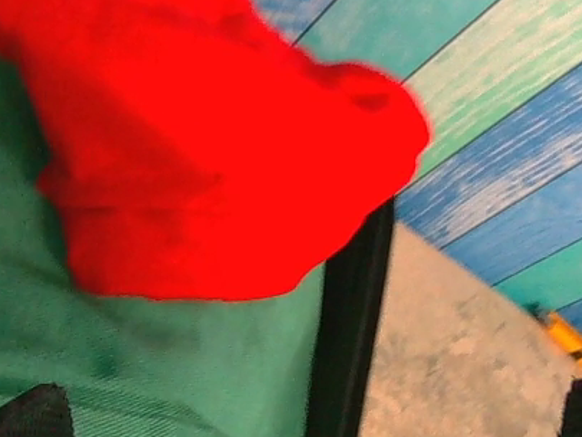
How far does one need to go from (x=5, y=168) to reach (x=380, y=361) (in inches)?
13.60

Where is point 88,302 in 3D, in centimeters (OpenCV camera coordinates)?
(-7.1, 3.0, 20.1)

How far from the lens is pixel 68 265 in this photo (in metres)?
0.201

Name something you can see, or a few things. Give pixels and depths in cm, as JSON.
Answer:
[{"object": "green cloth", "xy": [9, 305], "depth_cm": 18.5}]

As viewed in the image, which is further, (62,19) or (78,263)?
(78,263)

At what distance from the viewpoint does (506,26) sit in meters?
0.450

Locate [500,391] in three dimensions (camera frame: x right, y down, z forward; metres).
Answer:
(0.213, 0.176, 0.560)

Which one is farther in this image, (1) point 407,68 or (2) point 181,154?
(1) point 407,68

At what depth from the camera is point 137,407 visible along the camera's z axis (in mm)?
200

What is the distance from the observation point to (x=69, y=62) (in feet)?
0.525

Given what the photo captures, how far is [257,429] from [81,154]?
14.4 centimetres

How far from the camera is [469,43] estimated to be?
1.527 ft

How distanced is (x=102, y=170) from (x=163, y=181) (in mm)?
19

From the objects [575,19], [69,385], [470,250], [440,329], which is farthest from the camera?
[470,250]

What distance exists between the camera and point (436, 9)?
1.470ft

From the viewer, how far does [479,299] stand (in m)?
0.621

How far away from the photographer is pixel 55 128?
17.3 cm
